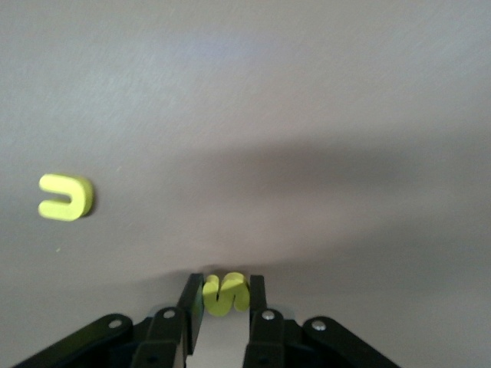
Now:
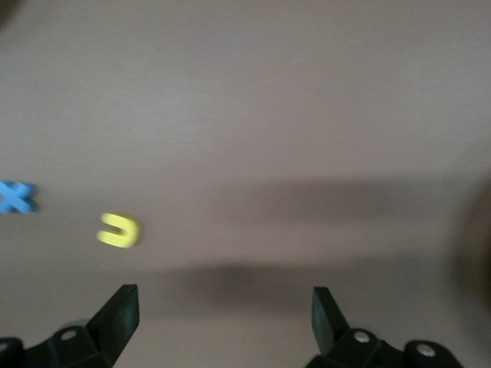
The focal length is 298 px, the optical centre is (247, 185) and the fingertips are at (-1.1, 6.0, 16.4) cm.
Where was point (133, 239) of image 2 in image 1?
[82, 207]
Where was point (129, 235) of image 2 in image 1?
[77, 202]
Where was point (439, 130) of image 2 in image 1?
out of view
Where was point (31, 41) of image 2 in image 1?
out of view
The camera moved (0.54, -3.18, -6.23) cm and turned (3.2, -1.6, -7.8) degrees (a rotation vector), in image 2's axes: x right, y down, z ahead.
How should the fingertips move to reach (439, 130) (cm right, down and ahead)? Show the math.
Same point in image 1: out of view, so can't triangulate
Depth by eye ≈ 20.2 cm
Right of the camera ≈ 13.2 cm
Down from the camera ≈ -3.7 cm
From the fingertips = (right, down, depth) - fingertips = (13.2, -3.7, 20.2) - (-1.1, 6.0, 16.4) = (14.3, -9.7, 3.8) cm
If I closed now, would that point be between the fingertips? no
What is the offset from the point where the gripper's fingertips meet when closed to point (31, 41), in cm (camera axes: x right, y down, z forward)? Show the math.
Same point in image 1: out of view, so can't triangulate
Depth by eye ≈ 21.3 cm
Right of the camera ≈ -15.6 cm
Down from the camera ≈ -10.4 cm
From the fingertips = (right, down, depth) - fingertips = (-15.6, -10.4, 21.3) - (-1.1, 6.0, 16.4) = (-14.5, -16.4, 4.9) cm
If I closed now, would that point be between the fingertips? no
